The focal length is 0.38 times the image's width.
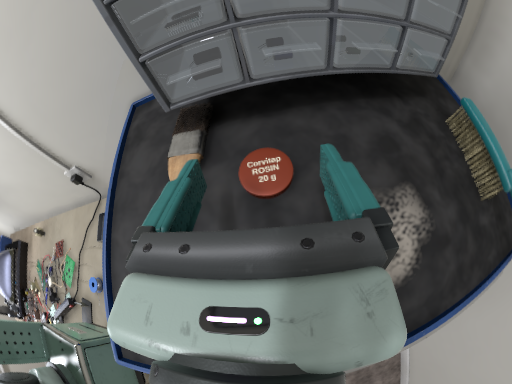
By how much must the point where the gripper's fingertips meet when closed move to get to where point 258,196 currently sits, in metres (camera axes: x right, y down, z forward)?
(0.000, 0.025, 0.051)

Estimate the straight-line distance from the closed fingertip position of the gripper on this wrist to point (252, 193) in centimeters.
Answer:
5.6

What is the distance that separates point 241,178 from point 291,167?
2.18 inches

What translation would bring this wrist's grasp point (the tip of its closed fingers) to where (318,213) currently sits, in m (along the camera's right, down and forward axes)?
(0.061, 0.042, 0.040)

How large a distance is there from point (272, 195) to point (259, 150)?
0.188 ft

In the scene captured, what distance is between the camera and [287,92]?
266mm

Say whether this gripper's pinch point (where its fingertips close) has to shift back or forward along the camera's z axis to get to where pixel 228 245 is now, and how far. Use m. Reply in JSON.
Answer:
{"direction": "back", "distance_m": 0.087}

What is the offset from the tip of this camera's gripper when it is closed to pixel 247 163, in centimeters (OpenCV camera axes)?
(-1.2, -1.2, 6.5)

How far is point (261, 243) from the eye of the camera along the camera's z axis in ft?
0.208

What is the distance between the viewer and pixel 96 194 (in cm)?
61.9

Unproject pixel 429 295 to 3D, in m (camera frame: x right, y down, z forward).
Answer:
(0.191, 0.114, 0.133)

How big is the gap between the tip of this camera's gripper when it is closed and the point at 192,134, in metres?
0.134

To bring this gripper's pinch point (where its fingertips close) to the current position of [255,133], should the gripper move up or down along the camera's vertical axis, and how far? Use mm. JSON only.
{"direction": "up", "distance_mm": 55}

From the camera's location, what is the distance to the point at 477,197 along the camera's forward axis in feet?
0.502

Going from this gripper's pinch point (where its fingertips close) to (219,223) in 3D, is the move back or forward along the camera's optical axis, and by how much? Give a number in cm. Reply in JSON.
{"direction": "forward", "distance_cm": 5.3}

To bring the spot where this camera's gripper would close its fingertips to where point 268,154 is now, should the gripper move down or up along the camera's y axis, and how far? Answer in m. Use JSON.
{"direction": "up", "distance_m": 0.022}

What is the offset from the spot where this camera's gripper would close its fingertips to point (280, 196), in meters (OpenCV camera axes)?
(0.023, 0.025, 0.054)

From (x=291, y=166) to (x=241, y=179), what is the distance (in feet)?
0.183

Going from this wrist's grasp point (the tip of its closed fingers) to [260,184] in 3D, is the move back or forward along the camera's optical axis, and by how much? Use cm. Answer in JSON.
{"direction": "forward", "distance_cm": 5.3}

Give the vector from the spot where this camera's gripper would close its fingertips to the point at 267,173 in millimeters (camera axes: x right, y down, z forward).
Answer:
(9, 1, 56)
